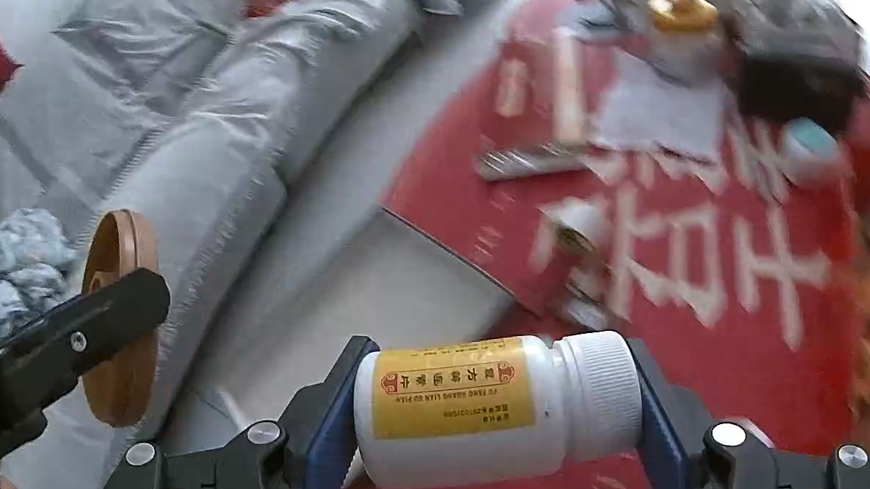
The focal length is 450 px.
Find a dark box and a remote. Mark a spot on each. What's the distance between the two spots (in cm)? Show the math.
Dark box: pixel (799, 81), depth ≈ 38.2 cm
Remote: pixel (529, 161), depth ≈ 47.1 cm
Offset in the image plane ≈ 30.1 cm
Depth offset = 47.1 - 38.2 = 8.9 cm
Distance = √(offset in the image plane² + depth offset²) = √(30.1² + 8.9²) = 31.4 cm
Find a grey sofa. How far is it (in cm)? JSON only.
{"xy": [201, 95], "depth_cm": 90.9}
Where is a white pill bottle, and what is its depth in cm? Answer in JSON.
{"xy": [493, 409], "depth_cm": 8.6}
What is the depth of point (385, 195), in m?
0.53
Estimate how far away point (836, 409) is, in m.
0.26
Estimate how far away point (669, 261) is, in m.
0.38
